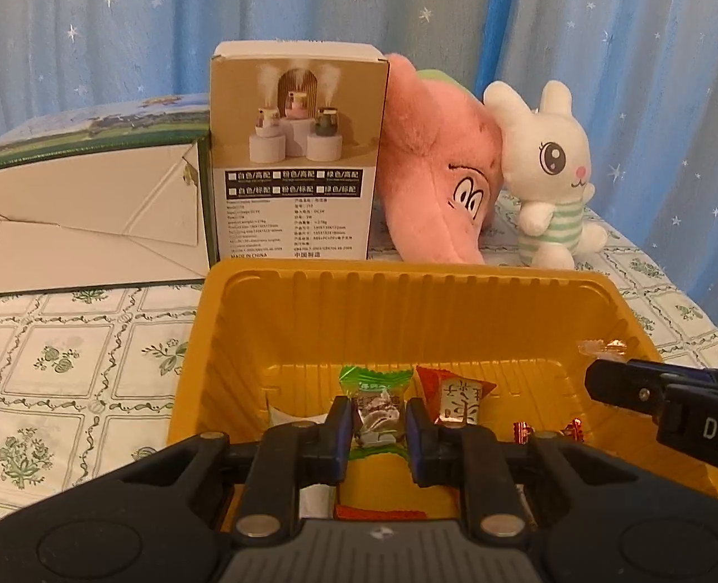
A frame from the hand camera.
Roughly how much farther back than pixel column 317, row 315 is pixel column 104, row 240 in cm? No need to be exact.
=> The extra depth of pixel column 104, row 240 over pixel column 317, row 315 is 4 cm.
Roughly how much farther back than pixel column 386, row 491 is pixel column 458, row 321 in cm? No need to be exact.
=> The extra depth of pixel column 458, row 321 over pixel column 386, row 491 is 6 cm.
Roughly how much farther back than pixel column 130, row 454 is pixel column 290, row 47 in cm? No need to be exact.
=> The extra depth of pixel column 290, row 47 over pixel column 130, row 454 is 8 cm.
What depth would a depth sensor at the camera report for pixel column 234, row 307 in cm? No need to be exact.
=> In camera coordinates, pixel column 234, row 307 has a depth of 23 cm.
